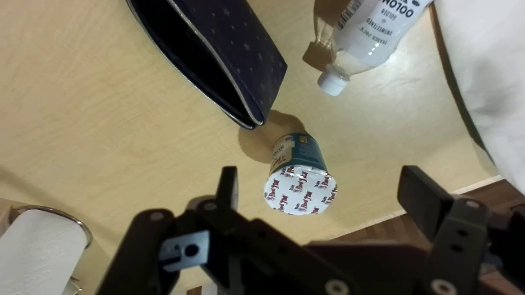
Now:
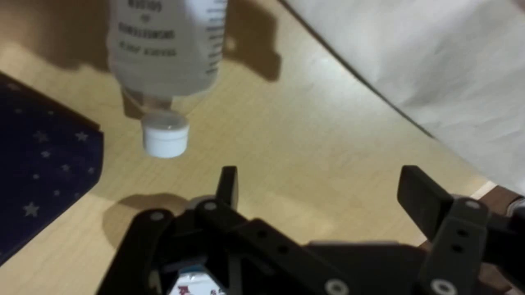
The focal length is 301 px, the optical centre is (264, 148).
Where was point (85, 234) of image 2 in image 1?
[228, 125]
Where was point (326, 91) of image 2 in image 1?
[428, 85]
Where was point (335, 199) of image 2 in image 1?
[393, 156]
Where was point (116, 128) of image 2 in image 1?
[292, 65]
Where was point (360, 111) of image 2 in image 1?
[440, 105]
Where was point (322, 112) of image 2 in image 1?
[418, 98]
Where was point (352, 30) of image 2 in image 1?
[468, 56]
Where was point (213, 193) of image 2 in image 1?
[322, 126]
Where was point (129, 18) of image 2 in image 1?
[375, 18]
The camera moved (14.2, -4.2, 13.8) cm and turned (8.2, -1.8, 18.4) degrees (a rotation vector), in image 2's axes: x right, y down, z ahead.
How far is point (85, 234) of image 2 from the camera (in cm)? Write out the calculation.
Match in image 1: (228, 125)
Lens distortion: small
Corrected for the turn = (228, 125) rotated by (-8.2, 1.8, -18.4) degrees = (239, 178)
Disparity in x = 239 - 85 = 154 px
Pixels from centre = 239 - 264 = -25 px
Depth = (focal length * move right - pixels from centre * move ahead) / disparity = (301 * 14.2 - (-25) * 13.8) / 154 = (4274.2 - (-345)) / 154 = 4619.2 / 154 = 30.0 cm
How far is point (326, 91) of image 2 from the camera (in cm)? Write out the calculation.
Match in image 1: (428, 85)
Lens distortion: small
Corrected for the turn = (428, 85) rotated by (-8.2, 1.8, -18.4) degrees = (414, 79)
Disparity in x = 414 - 326 = 88 px
Pixels from centre = 414 - 264 = 150 px
Depth = (focal length * move right - pixels from centre * move ahead) / disparity = (301 * 14.2 - 150 * 13.8) / 88 = (4274.2 - 2070) / 88 = 2204.2 / 88 = 25.0 cm
